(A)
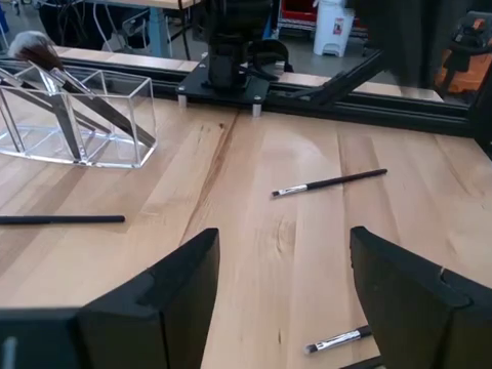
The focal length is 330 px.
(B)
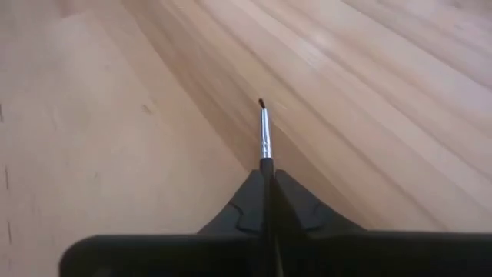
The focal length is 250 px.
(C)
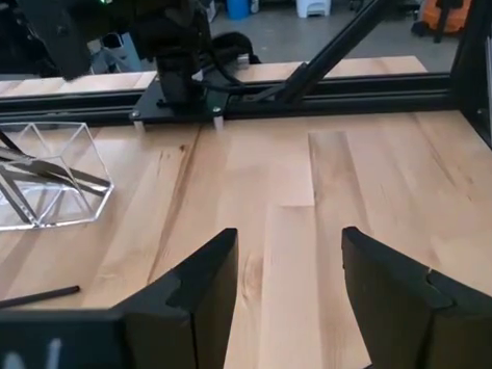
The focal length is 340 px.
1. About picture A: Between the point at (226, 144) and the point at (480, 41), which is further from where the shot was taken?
The point at (480, 41)
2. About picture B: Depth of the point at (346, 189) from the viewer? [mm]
93 mm
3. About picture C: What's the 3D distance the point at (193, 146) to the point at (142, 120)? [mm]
83 mm
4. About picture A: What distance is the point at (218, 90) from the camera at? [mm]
475 mm
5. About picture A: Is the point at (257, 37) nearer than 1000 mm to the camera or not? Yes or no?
Yes
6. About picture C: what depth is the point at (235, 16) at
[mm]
3639 mm
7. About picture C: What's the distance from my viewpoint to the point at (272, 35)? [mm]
3117 mm
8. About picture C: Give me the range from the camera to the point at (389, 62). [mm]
536 mm
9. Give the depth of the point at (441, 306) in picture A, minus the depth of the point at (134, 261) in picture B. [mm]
25 mm
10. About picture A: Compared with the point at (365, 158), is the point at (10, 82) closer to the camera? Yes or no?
Yes
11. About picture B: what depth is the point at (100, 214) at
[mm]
87 mm
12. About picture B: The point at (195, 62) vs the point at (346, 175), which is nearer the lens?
The point at (346, 175)
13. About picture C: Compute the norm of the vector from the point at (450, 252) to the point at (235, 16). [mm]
3871 mm
